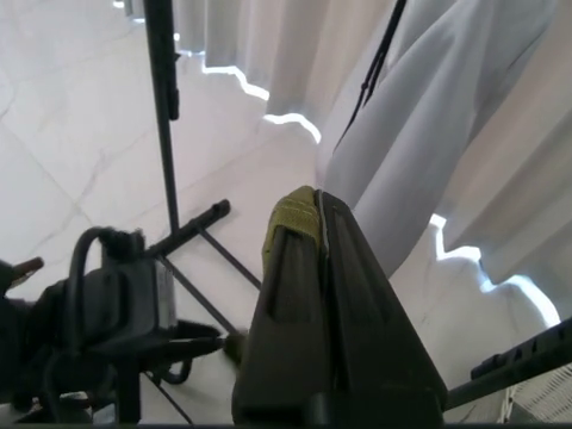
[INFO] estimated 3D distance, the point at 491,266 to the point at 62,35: 187.3 centimeters
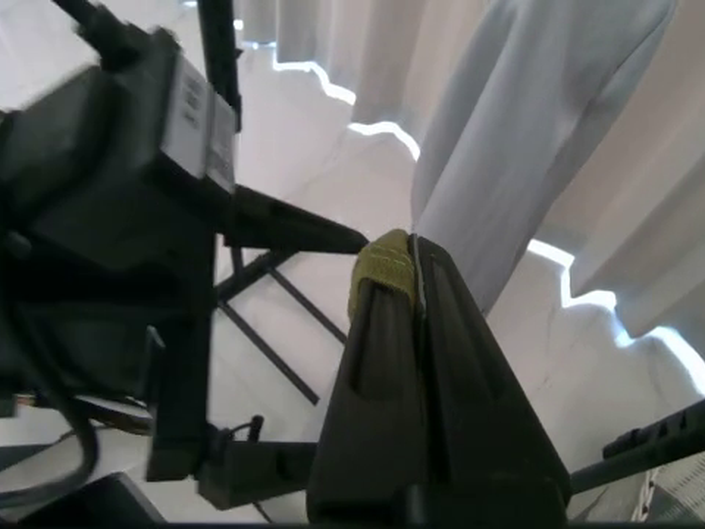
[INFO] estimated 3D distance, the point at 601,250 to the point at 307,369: 75.7 centimeters
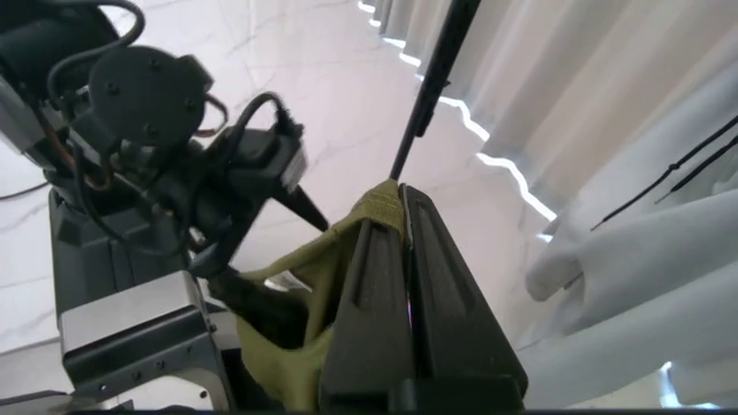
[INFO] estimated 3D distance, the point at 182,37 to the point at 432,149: 114.0 centimeters
